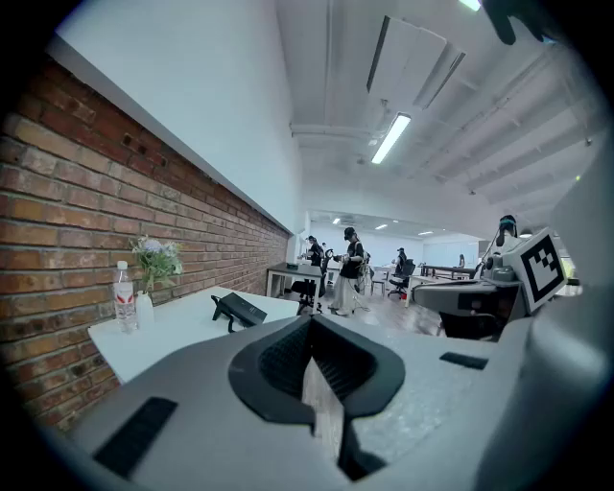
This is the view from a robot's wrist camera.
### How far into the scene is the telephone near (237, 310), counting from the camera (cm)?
roughly 51.2 cm

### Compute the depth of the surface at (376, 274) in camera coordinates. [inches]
roughly 181.2 in

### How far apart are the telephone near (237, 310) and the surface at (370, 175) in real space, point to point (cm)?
roughly 396.1 cm

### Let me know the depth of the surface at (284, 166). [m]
roughly 1.848 m

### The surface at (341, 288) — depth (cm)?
roughly 259.7 cm

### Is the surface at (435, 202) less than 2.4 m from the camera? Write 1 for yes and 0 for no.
0

